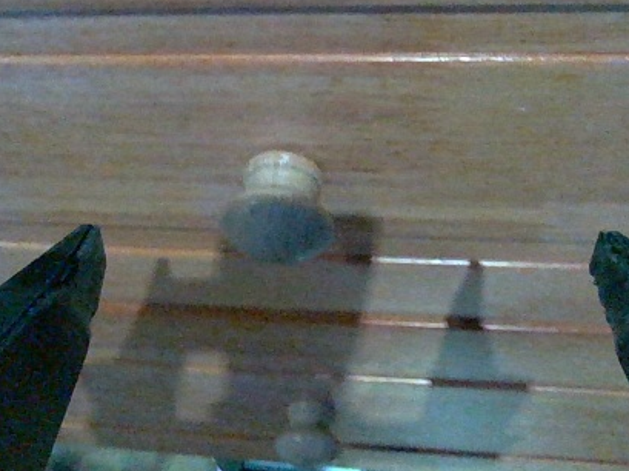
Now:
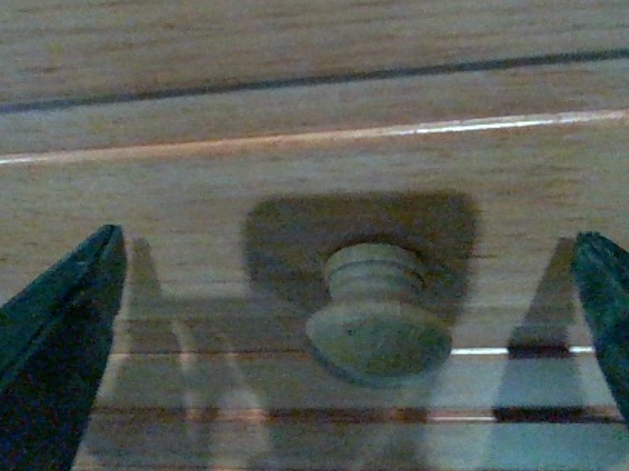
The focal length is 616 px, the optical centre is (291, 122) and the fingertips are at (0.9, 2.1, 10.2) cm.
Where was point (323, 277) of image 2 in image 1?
[241, 176]
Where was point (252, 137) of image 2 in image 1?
[189, 54]
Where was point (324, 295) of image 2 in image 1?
[240, 189]
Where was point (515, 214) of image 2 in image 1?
[392, 135]
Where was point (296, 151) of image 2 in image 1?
[222, 67]
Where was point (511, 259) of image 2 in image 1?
[391, 174]
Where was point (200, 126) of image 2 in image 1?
[148, 42]
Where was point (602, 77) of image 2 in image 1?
[452, 27]
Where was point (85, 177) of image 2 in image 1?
[54, 78]
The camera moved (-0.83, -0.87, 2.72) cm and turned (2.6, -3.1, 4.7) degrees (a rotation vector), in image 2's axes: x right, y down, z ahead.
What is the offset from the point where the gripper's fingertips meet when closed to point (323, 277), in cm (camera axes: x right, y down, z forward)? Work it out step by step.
In image 1: (241, 176)
Lens distortion: small
Without the rotation = (241, 176) rotated by (-2.6, 3.1, -4.7) degrees = (280, 207)
Shift in y = 207 − 277 = -70 px
Pixels from centre = 207 − 122 = 85 px
Depth = (focal length × move down − pixels from centre × move ahead) ÷ shift = (616 × (-0.87) − 85 × 2.72) ÷ (-70) = (-535.92 − 231.2) ÷ (-70) = -767.12 ÷ (-70) = 11.0 cm
Right of the camera = (x − centre x) × depth ÷ focal length = (323 − 291) × 11.0 ÷ 616 = 0.6 cm
Down from the camera = (y − centre y) × depth ÷ focal length = (277 − 122) × 11.0 ÷ 616 = 2.8 cm
Offset = (right, down, depth) − fingertips = (0.6, 2.8, 11.0) − (0.9, 2.1, 10.2) = (-0.3, 0.7, 0.8) cm
Between the fingers? yes
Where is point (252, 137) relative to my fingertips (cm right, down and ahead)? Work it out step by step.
In image 1: (189, 54)
Lens distortion: small
Without the rotation = (189, 54) rotated by (-2.6, 3.1, -4.7) degrees = (219, 90)
Shift in y = 90 − 137 = -47 px
Pixels from centre = 90 − 122 = -32 px
Depth = (focal length × move down − pixels from centre × move ahead) ÷ shift = (616 × (-0.87) − (-32) × 2.72) ÷ (-47) = (-535.92 − (-87.04)) ÷ (-47) = -448.88 ÷ (-47) = 9.6 cm
Right of the camera = (x − centre x) × depth ÷ focal length = (252 − 291) × 9.6 ÷ 616 = -0.6 cm
Down from the camera = (y − centre y) × depth ÷ focal length = (137 − 122) × 9.6 ÷ 616 = 0.2 cm
Offset = (right, down, depth) − fingertips = (-0.6, 0.2, 9.6) − (0.9, 2.1, 10.2) = (-1.5, -1.9, -0.6) cm
Between the fingers? no
